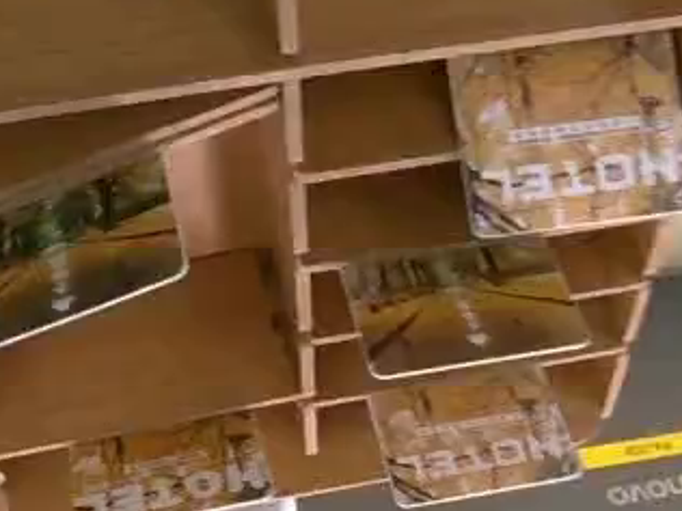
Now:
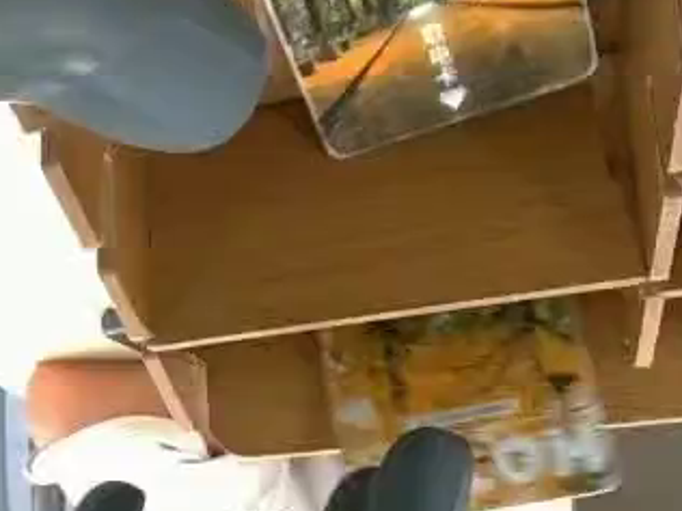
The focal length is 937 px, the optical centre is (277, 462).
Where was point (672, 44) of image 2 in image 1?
[301, 245]
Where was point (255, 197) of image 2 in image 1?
[39, 349]
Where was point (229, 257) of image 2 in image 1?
[23, 393]
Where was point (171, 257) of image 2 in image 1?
out of view
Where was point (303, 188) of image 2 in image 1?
[74, 341]
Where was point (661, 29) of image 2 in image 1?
[295, 235]
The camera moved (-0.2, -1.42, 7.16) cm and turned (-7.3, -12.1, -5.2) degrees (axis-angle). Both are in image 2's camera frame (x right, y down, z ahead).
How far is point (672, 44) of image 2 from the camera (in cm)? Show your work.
Match in image 1: (301, 245)
Lens distortion: small
With the camera's turn undone = (301, 245) rotated by (7.3, 12.1, 5.2) degrees = (535, 118)
Parallax in x = 535 - 672 = -137 px
Pixels from centre = 535 - 277 = 258 px
Depth = (focal length · move right - pixels from centre · move ahead) / parallax = (937 · (-0.2) - 258 · 7.16) / (-137) = (-187.4 - 1847.28) / (-137) = -2034.68 / (-137) = 14.9 cm
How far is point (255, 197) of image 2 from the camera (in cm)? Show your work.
Match in image 1: (39, 349)
Lens distortion: small
With the camera's turn undone = (39, 349) rotated by (7.3, 12.1, 5.2) degrees = (255, 218)
Parallax in y = 218 - 197 = 21 px
Pixels from centre = 218 - 462 = -244 px
Depth = (focal length · move down - pixels from centre · move ahead) / parallax = (937 · (-1.42) - (-244) · 7.16) / 21 = (-1330.54 - (-1747.04)) / 21 = 416.5 / 21 = 19.8 cm
